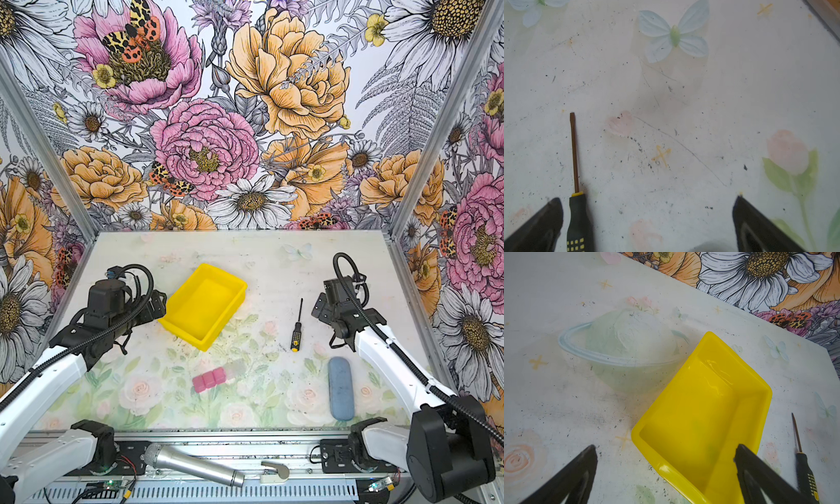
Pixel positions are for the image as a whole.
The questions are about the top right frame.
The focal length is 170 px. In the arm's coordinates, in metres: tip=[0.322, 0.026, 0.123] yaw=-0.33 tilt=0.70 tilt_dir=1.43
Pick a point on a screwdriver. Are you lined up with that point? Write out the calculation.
Screwdriver: at (576, 222)
Going straight down, the gripper lands at: (663, 173)
Gap right in the image ≈ -0.095 m
Gap up in the image ≈ -0.047 m
Image right, in the arm's axes = (cos(yaw), sin(yaw)) = (cos(-0.33), sin(-0.33)) = (0.946, -0.324)
Image up, in the arm's axes = (-sin(yaw), cos(yaw)) = (0.324, 0.946)
Move = gap right × image right + gap up × image up = -0.095 × (0.946, -0.324) + (-0.047) × (0.324, 0.946) = (-0.105, -0.014) m
Target = tip + move = (0.322, 0.026) + (-0.105, -0.014) = (0.217, 0.012) m
Length of the move = √((-0.105)² + (-0.014)²) = 0.106 m
Lined up (within 0.02 m)? 0.106 ≥ 0.02, so no
